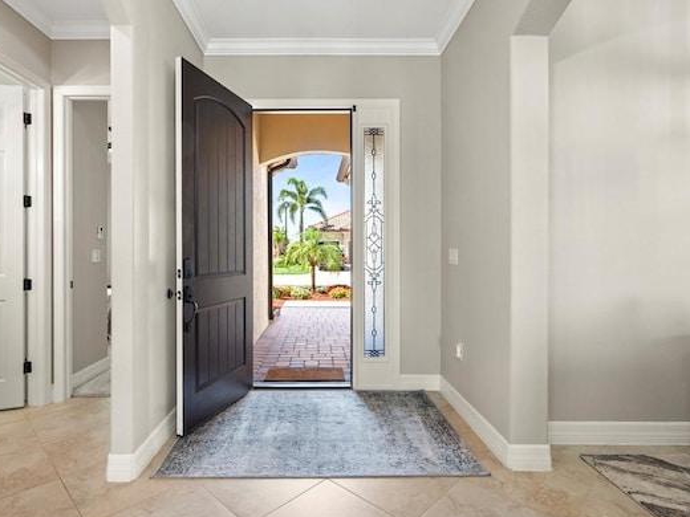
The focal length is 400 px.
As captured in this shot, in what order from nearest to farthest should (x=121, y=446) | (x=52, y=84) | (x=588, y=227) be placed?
(x=121, y=446) < (x=588, y=227) < (x=52, y=84)

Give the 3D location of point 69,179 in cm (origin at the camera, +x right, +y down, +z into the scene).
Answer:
(-216, -62, 304)

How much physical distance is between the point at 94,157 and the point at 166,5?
170 centimetres

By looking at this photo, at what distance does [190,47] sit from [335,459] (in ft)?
9.66

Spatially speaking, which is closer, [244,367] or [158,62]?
[158,62]

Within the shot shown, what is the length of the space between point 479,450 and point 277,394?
1554 mm

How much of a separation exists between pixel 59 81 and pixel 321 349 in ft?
11.9

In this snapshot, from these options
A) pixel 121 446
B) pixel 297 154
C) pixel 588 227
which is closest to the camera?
pixel 121 446

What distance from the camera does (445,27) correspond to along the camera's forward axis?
10.1 ft

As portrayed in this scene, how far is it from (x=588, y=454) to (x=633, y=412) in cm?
43

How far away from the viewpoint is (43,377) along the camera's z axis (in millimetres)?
2935

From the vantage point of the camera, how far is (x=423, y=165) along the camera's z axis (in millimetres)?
3373

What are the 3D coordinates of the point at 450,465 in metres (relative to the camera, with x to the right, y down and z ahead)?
(0.56, 1.11, 2.19)

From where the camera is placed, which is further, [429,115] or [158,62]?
[429,115]

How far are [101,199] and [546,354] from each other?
381cm

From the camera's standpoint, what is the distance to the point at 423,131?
337 cm

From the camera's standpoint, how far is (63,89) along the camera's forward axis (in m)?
2.98

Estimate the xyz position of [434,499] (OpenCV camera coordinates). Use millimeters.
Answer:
(413, 1123, 1901)

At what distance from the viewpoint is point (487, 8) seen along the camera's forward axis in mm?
2490

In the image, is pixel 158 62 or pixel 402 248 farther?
pixel 402 248

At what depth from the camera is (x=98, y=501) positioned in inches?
70.7

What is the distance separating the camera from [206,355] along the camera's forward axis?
2.63 meters

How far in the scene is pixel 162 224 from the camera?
7.84 feet
